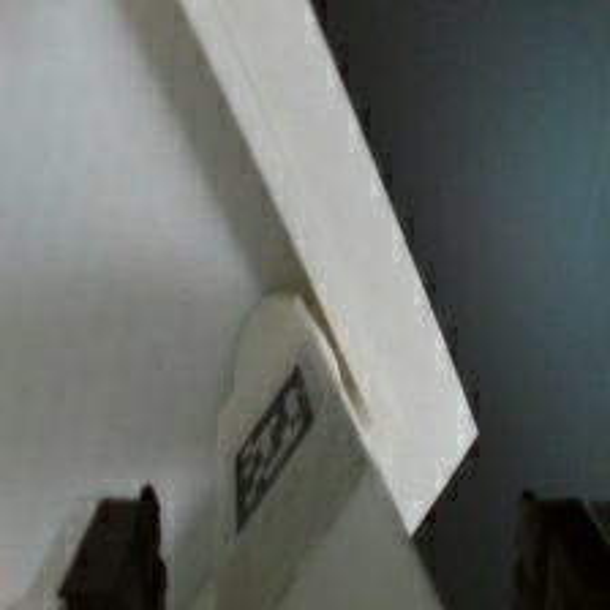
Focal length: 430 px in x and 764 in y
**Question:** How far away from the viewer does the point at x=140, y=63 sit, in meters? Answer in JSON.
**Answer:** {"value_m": 0.133}

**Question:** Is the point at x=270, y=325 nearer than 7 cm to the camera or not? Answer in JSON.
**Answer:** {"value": false}

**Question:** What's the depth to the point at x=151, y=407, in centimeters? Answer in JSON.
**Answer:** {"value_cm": 14.5}

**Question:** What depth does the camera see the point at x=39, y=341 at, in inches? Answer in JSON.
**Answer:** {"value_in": 5.4}

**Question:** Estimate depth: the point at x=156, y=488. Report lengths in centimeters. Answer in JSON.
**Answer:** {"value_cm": 14.8}

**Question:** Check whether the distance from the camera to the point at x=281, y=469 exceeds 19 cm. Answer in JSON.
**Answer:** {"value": false}

